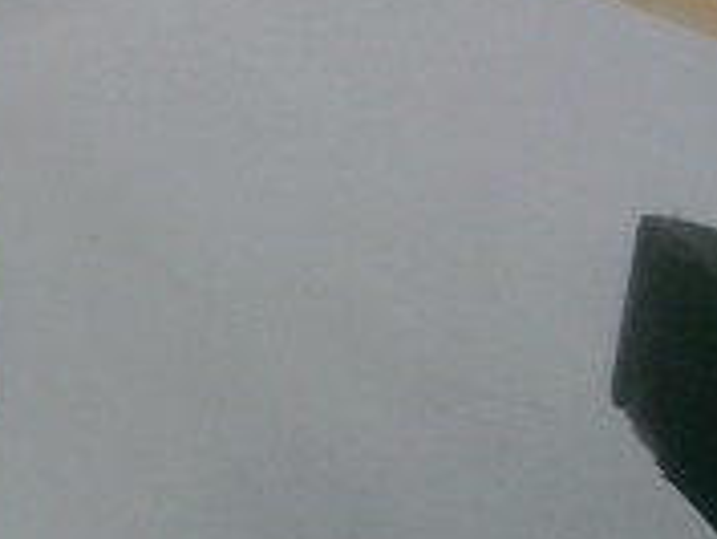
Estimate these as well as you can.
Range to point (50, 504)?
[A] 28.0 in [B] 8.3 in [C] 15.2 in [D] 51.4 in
B
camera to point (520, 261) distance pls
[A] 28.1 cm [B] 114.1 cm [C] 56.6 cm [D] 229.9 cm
A
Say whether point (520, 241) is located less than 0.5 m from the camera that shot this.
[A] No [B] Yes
B
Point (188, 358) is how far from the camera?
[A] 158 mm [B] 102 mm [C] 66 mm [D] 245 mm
D
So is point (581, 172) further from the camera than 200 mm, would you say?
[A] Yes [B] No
A
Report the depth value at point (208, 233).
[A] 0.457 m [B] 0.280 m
B
